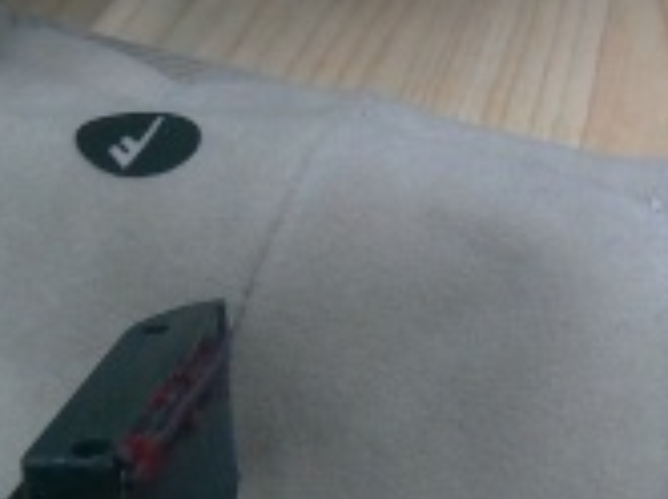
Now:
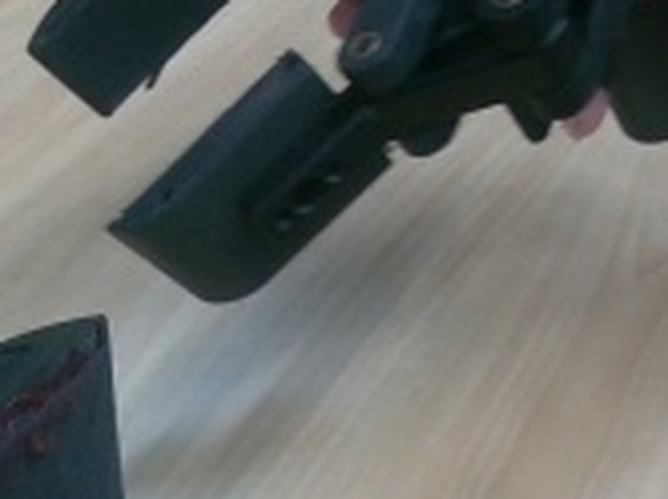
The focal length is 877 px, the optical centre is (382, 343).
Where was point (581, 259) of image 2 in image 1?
[557, 30]
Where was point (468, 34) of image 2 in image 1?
moved
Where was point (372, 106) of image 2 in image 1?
moved
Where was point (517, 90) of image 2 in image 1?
moved
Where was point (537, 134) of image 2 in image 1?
moved
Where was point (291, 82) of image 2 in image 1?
moved
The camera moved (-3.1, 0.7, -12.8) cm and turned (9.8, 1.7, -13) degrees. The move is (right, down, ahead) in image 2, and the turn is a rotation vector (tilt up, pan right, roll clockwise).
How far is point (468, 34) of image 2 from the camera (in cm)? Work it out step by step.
Same point in image 1: it moved, so can't triangulate
Depth ≈ 12.7 cm
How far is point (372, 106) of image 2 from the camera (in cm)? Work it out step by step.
Same point in image 1: it moved, so can't triangulate
Depth ≈ 13.0 cm
